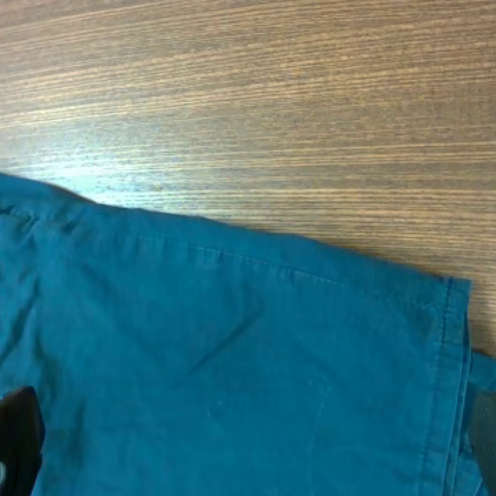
The gripper must shift which way to line up with the light blue cloth at [240, 357], left or right? Reply in plain English.
Answer:
My answer: left.
How far ahead, along the approach direction, is the light blue cloth at [240, 357] from the gripper fingers (inches)? Reply in plain English.
Answer:
5.2 inches or so.
